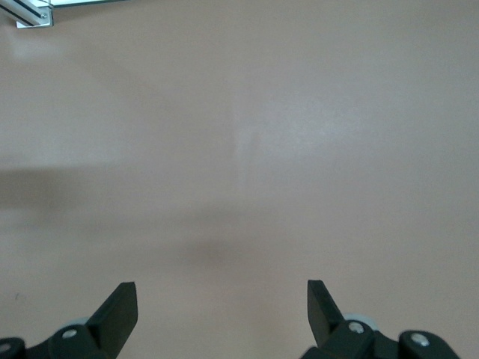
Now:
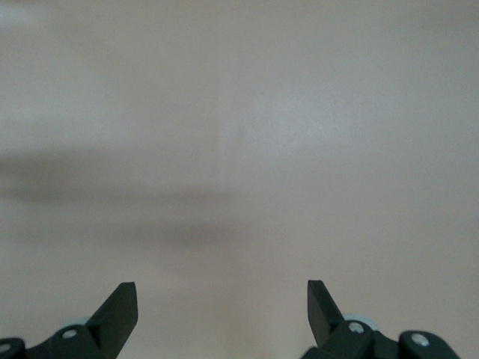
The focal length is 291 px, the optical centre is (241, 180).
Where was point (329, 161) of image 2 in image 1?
[343, 158]
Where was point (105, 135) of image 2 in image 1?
[126, 151]
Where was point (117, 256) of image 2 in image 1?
[144, 267]
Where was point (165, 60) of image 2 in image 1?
[179, 75]
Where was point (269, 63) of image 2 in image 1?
[278, 69]
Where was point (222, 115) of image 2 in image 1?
[237, 122]
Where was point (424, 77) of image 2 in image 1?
[428, 69]
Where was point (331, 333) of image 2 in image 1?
on the gripper
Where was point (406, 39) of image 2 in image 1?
[406, 35]
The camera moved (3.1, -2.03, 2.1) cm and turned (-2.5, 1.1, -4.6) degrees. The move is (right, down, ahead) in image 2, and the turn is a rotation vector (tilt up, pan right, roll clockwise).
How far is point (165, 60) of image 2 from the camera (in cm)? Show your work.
Same point in image 1: (179, 75)
Lens distortion: small
With the camera's turn undone = (179, 75) rotated by (2.5, -1.1, 4.6) degrees = (181, 55)
Shift in x = 181 - 165 = 16 px
Pixels from centre = 181 - 241 = -60 px
Depth = (focal length × move right - pixels from centre × move ahead) / shift = (291 × 3.1 - (-60) × 2.1) / 16 = (902.1 - (-126)) / 16 = 1028.1 / 16 = 64.3 cm
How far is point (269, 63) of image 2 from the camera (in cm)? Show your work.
Same point in image 1: (278, 69)
Lens distortion: small
With the camera's turn undone = (278, 69) rotated by (2.5, -1.1, 4.6) degrees = (282, 58)
Shift in x = 282 - 269 = 13 px
Pixels from centre = 282 - 241 = 41 px
Depth = (focal length × move right - pixels from centre × move ahead) / shift = (291 × 3.1 - 41 × 2.1) / 13 = (902.1 - 86.1) / 13 = 816 / 13 = 62.8 cm
